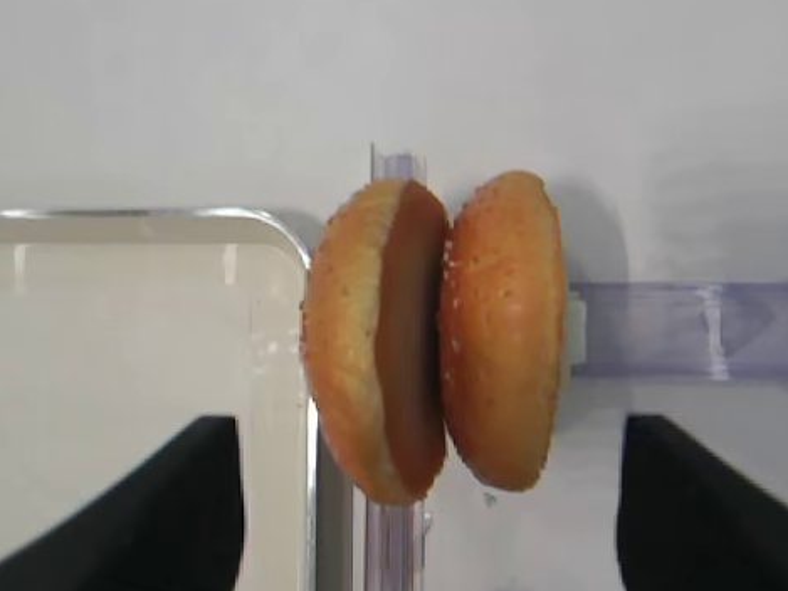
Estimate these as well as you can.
Hey, is the tray at pixel (63,339) within 13 inches of your fingertips right now? (yes/no)
Answer:
yes
How far forward must the end effector still travel before its fingertips draw level with the domed golden-brown speckled top bun at pixel (368,334)?
Answer:
3.0 inches or so.
Left/right offset of the domed golden-brown speckled top bun at pixel (368,334) with respect to the end effector?
Answer:
Looks like 0.6 inches to the left.
